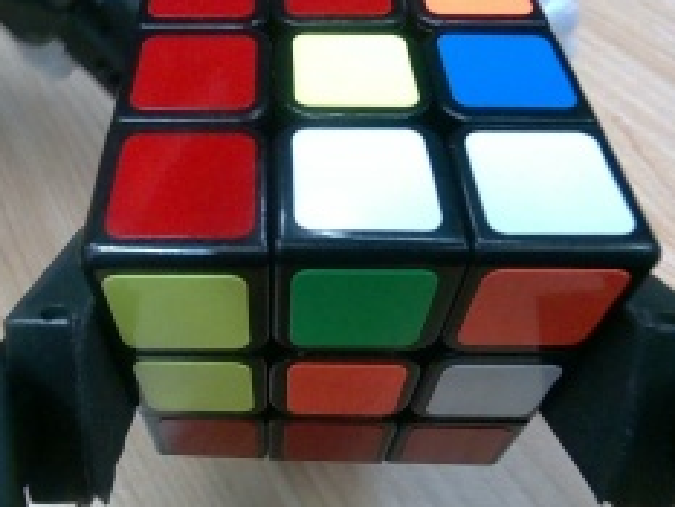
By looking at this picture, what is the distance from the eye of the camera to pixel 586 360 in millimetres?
72

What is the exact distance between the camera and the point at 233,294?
5.7 centimetres

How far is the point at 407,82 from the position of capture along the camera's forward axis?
0.07 m

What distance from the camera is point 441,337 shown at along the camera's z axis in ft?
0.21

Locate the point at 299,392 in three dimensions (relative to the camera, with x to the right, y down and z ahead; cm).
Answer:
(-0.5, 1.6, 7.3)

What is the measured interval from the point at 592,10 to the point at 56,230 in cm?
24.6

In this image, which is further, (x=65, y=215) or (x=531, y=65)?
(x=65, y=215)

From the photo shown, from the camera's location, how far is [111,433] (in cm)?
6.8

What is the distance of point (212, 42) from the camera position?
0.07m

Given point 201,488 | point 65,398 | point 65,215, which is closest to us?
point 65,398

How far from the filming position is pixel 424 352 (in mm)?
68

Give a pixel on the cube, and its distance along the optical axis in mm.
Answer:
[360, 172], 59 mm

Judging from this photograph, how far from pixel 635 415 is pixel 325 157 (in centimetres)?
4.1

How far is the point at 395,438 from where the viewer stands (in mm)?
85

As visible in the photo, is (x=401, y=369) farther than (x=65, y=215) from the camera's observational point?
No

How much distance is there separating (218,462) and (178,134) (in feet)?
0.34

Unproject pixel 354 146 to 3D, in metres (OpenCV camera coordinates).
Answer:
(0.002, -0.010, 0.061)

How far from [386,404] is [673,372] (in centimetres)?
3.0
